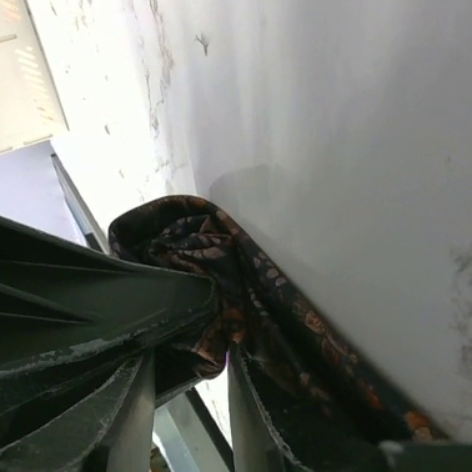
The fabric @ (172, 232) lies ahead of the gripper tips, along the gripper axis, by 0.035m.
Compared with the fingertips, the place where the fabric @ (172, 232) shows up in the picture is higher.
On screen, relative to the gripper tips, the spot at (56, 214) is higher.
